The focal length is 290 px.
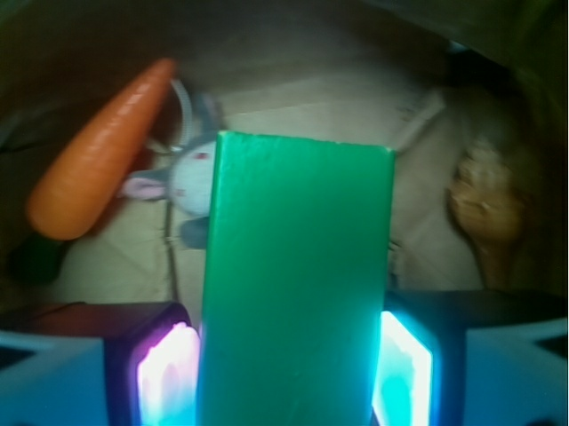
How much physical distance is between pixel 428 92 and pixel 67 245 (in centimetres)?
19.6

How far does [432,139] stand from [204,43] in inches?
4.51

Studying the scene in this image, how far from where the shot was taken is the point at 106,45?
4.57 inches

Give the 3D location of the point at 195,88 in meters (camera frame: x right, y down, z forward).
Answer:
(-0.035, -0.061, 0.136)

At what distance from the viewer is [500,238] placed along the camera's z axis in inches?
4.97

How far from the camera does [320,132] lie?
14.3cm

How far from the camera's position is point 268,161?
2.59 inches

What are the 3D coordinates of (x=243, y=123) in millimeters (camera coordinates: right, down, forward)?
(-13, -46, 144)

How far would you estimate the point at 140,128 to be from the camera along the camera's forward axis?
0.403ft

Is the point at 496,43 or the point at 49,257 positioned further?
the point at 49,257

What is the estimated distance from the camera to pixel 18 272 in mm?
139

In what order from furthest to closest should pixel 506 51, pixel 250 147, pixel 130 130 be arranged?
pixel 130 130 → pixel 506 51 → pixel 250 147

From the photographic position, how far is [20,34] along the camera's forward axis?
9.4 centimetres

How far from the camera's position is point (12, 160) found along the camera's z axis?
0.14 metres

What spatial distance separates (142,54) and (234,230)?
103 millimetres

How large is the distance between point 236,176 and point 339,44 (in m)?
0.10

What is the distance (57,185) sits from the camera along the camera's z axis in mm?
121

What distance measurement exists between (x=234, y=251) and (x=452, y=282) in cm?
12.3

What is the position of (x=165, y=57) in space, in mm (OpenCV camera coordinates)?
(-46, -70, 125)

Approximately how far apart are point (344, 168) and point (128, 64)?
0.11 metres

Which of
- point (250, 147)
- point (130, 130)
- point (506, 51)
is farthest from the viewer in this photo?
point (130, 130)
